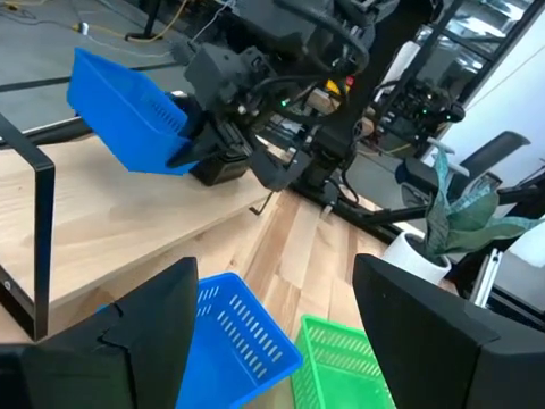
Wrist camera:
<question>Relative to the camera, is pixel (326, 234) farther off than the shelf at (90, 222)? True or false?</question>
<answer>true</answer>
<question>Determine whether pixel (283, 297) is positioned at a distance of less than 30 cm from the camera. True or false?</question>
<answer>false</answer>
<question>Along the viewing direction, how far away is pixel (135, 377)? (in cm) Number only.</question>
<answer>5.9</answer>
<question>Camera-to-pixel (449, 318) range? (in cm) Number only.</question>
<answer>6.9</answer>
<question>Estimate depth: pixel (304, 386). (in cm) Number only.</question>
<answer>34.9</answer>
